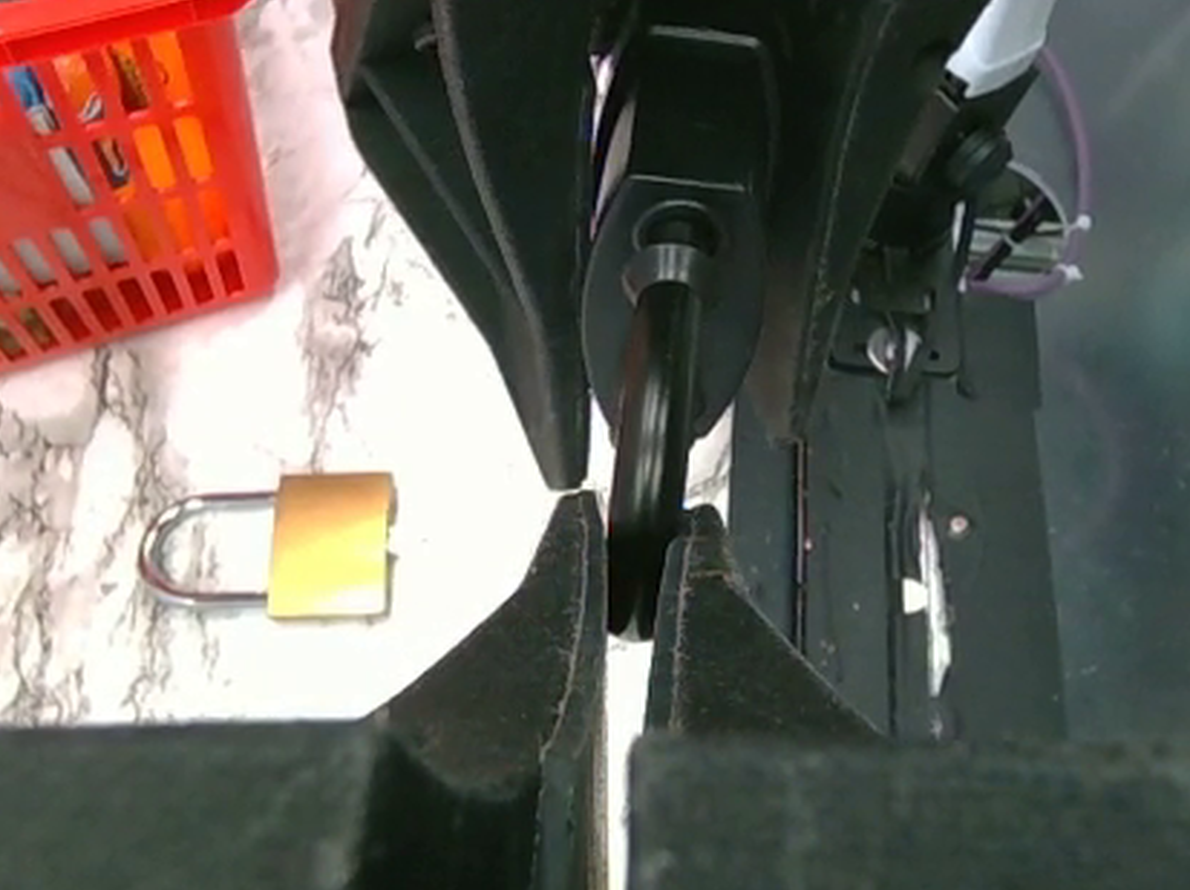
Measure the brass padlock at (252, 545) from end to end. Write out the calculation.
True size ~ 11.0 cm
Endpoints: (142, 545), (387, 545)
Size in pixels = 387 - 142 = 245 px
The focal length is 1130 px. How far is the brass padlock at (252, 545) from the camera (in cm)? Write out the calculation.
Distance from the camera = focal length * true size / size in pixels = 1130 * 11.0 / 245 = 50.7 cm
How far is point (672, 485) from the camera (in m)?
0.13
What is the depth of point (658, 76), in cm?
16.1
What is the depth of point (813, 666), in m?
0.52
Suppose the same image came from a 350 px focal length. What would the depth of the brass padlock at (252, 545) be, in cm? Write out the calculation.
Distance from the camera = focal length * true size / size in pixels = 350 * 11.0 / 245 = 15.7 cm
